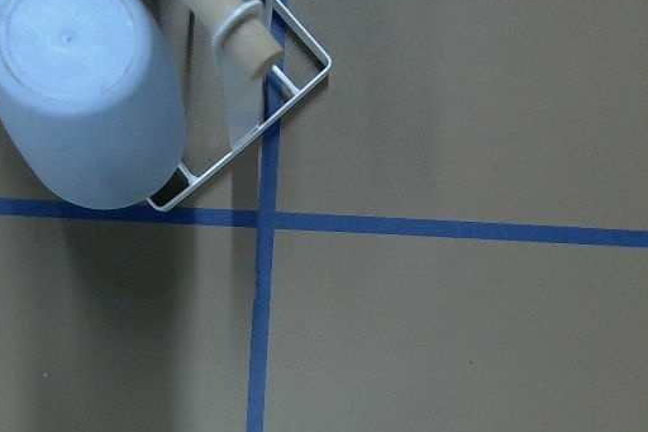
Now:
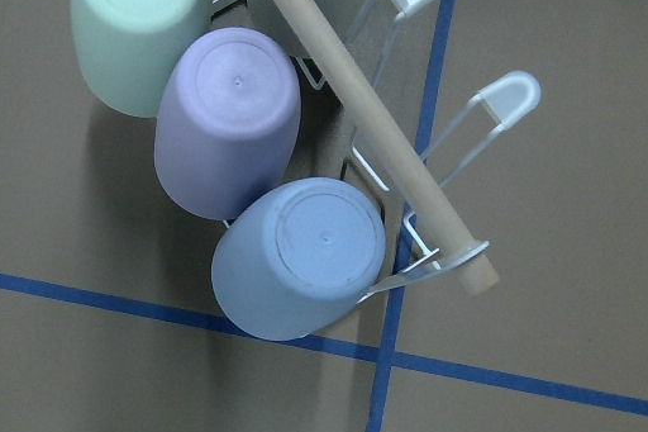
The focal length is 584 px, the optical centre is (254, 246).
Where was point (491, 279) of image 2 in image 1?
[270, 47]
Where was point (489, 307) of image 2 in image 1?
[377, 146]
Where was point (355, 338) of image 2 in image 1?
[229, 205]
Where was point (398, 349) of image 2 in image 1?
[279, 209]
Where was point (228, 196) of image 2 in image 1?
out of view
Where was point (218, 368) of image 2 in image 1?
[80, 258]
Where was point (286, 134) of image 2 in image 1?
out of view
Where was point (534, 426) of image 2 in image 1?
[442, 271]
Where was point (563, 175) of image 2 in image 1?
out of view
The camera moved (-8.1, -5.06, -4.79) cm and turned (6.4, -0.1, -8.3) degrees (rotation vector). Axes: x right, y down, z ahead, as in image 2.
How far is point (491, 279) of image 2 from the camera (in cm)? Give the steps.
In image 1: (270, 47)
Lens distortion: small
Corrected for the turn = (270, 47) rotated by (-6.4, 0.1, 8.3) degrees = (294, 121)
Disparity in x = 294 - 491 = -197 px
Pixels from centre = 294 - 254 = 40 px
Depth = (focal length × move right - pixels from centre × move ahead) / disparity = (584 × (-8.1) - 40 × (-4.79)) / (-197) = (-4730.4 - (-191.6)) / (-197) = -4538.8 / (-197) = 23.0 cm
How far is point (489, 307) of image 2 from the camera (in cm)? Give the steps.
In image 1: (377, 146)
Lens distortion: small
Corrected for the turn = (377, 146) rotated by (-6.4, 0.1, 8.3) degrees = (385, 230)
Disparity in x = 385 - 489 = -104 px
Pixels from centre = 385 - 254 = 131 px
Depth = (focal length × move right - pixels from centre × move ahead) / disparity = (584 × (-8.1) - 131 × (-4.79)) / (-104) = (-4730.4 - (-627.49)) / (-104) = -4102.91 / (-104) = 39.5 cm
